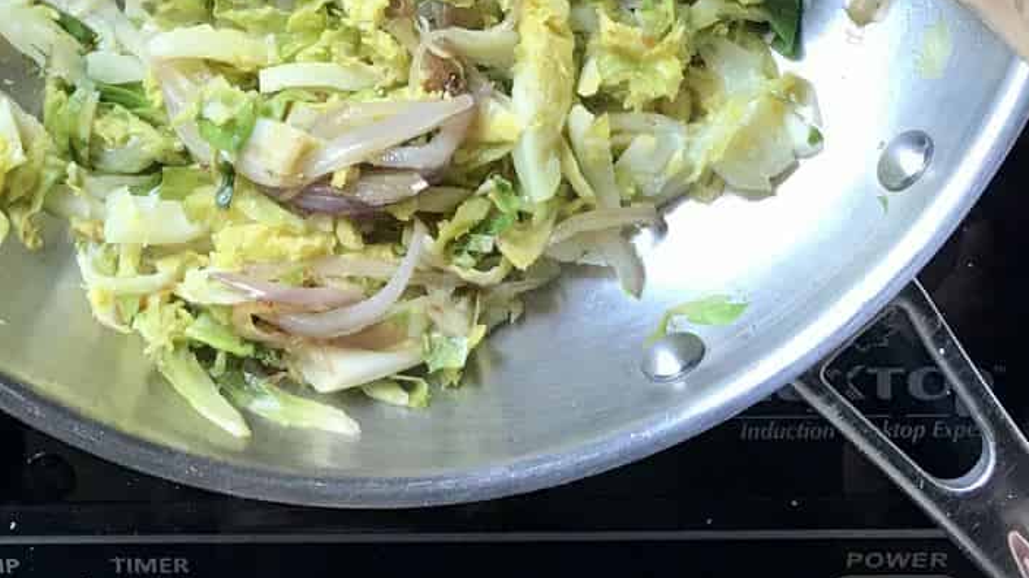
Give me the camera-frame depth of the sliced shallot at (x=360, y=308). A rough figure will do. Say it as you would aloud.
fifty-two centimetres

